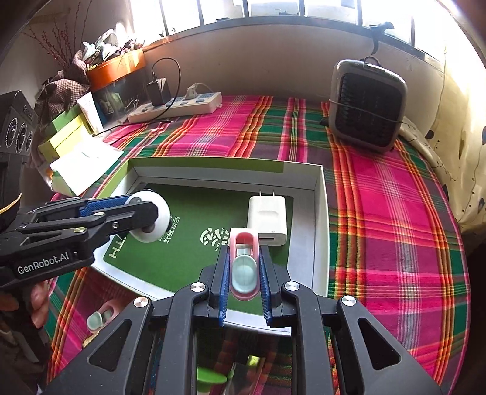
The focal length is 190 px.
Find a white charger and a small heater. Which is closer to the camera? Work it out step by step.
White charger: at (267, 215), depth ≈ 15.2 cm
Small heater: at (368, 96), depth ≈ 18.0 cm
Comparison: 15.2 < 18.0
Closer to the camera: white charger
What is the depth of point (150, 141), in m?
0.311
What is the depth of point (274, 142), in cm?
26.2
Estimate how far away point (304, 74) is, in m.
0.357
